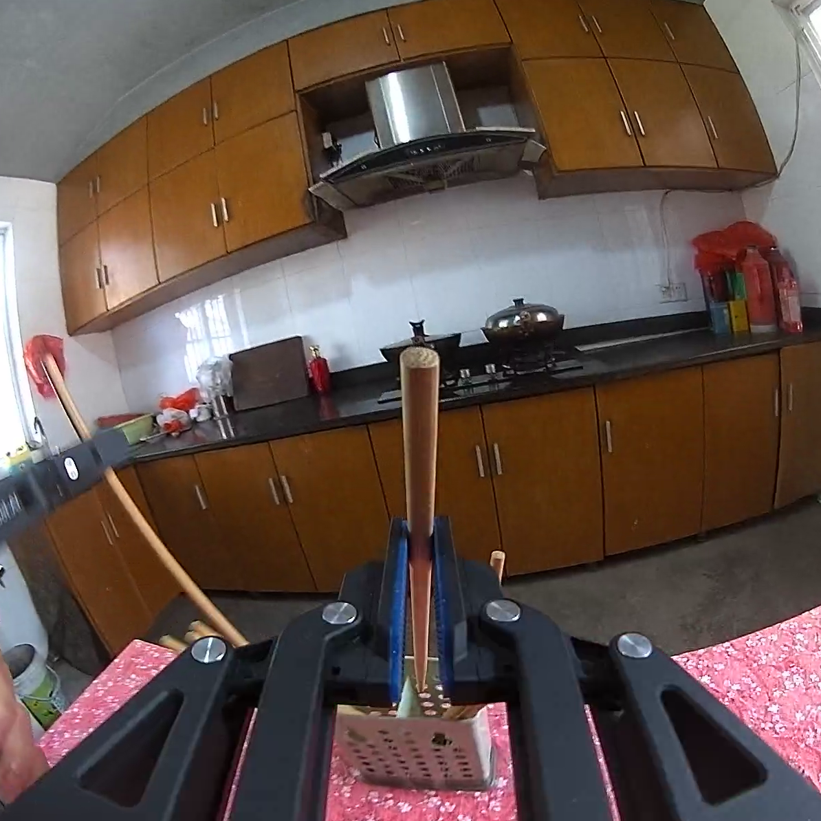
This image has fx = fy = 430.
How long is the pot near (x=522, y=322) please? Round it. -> Probably 12 inches.
